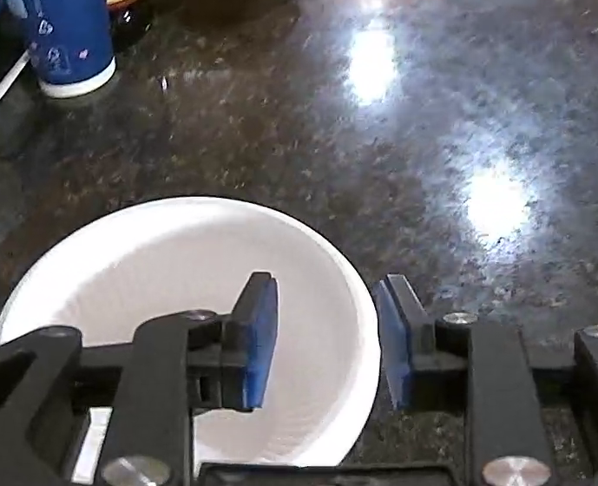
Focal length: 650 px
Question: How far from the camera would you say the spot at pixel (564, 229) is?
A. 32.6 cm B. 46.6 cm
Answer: A. 32.6 cm

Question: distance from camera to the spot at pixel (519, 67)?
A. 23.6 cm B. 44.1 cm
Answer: B. 44.1 cm

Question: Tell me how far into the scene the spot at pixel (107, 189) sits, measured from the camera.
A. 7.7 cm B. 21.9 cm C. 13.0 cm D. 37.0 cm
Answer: D. 37.0 cm

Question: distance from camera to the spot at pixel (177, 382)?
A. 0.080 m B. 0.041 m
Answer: A. 0.080 m

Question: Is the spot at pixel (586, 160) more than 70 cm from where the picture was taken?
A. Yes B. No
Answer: B. No

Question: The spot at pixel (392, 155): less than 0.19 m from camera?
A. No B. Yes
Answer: A. No

